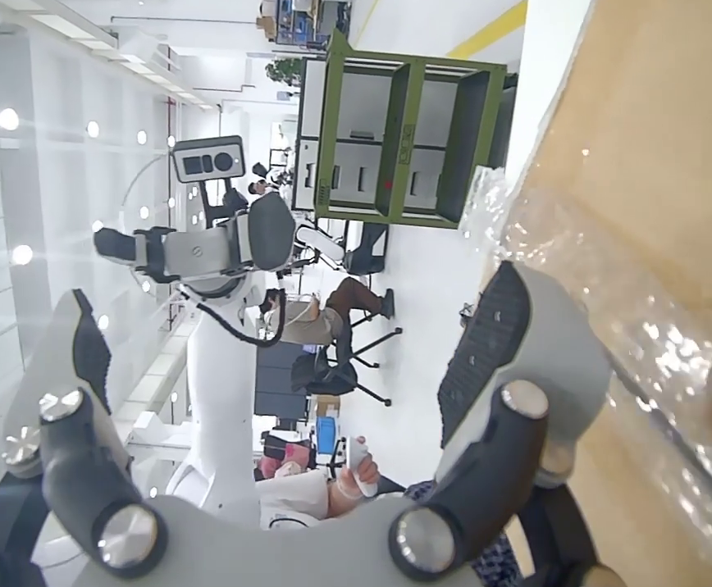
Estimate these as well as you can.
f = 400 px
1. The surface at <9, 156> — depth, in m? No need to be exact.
3.68
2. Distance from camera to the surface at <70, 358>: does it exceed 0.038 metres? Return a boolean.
True
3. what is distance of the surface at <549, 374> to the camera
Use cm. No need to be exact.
8
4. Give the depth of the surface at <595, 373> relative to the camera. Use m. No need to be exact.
0.08
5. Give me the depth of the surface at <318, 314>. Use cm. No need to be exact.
288
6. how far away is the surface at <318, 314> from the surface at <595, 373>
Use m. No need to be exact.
2.82
